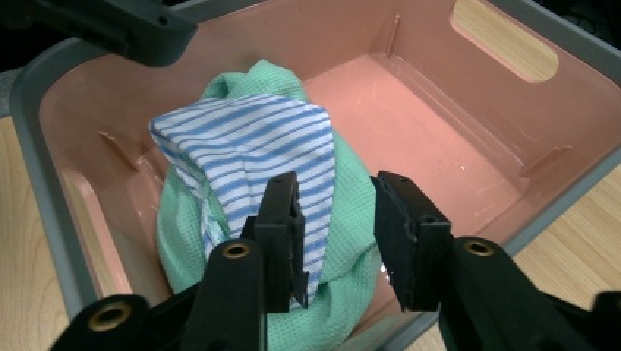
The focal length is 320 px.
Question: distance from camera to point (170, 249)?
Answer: 183 millimetres

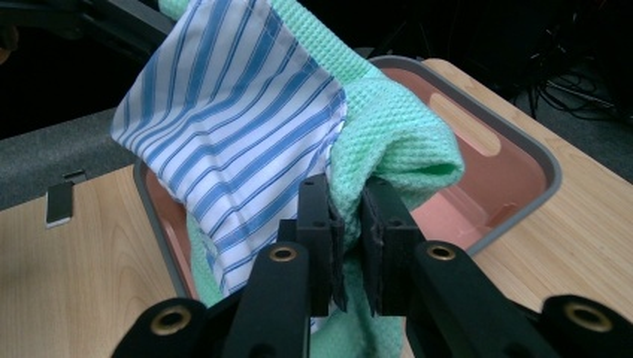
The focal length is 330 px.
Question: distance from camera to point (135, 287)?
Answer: 265 millimetres

